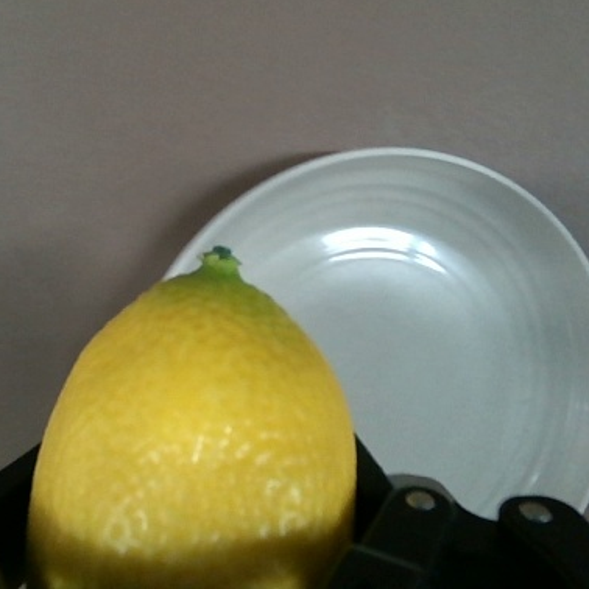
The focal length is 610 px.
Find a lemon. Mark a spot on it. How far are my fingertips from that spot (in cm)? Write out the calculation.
Where the fingertips would meet: pixel (208, 450), depth ≈ 16.4 cm
Lemon: pixel (195, 432), depth ≈ 9.7 cm
Ahead = object depth - fingertip depth = 9.7 - 16.4 = -6.7 cm
Right of the fingertips ≈ 0.2 cm
Down from the fingertips ≈ -2.8 cm
Straight-line distance = √(ahead² + right² + down²) = √((-6.7)² + 0.2² + (-2.8)²) = 7.3 cm
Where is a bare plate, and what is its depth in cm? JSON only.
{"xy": [446, 323], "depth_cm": 24.8}
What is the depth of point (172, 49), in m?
0.230
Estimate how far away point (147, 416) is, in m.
0.099
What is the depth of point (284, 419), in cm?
10.2
